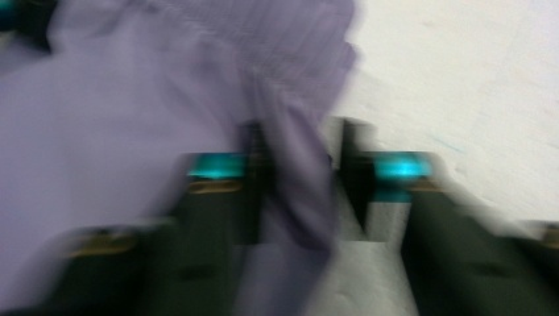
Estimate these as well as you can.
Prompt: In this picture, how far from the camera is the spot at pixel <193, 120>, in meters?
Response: 0.109 meters

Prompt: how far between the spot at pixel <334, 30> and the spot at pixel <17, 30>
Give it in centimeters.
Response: 13.3 centimeters

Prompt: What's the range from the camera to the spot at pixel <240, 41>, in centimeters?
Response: 12.5 centimeters

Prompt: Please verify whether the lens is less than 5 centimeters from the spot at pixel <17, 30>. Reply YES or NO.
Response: NO

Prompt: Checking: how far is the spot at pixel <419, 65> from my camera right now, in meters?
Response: 0.130 meters

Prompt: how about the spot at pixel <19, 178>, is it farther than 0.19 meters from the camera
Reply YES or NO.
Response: NO

